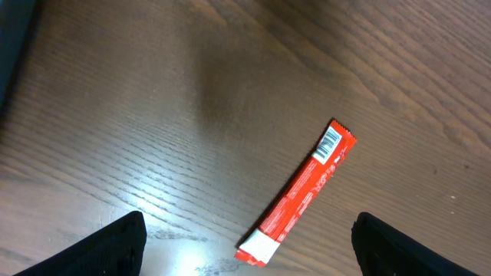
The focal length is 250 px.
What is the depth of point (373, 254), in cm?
8.1
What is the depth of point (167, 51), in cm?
20.7
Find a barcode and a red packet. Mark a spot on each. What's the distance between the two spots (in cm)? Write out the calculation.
Barcode: at (331, 139), depth ~ 23.1 cm
Red packet: at (256, 250), depth ~ 23.2 cm
Offset in the image plane ~ 12.5 cm
Depth offset = 23.2 - 23.1 = 0.1 cm
Total distance = sqrt(offset in the image plane**2 + depth offset**2) = sqrt(12.5**2 + 0.1**2) = 12.5 cm
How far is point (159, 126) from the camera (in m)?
0.213
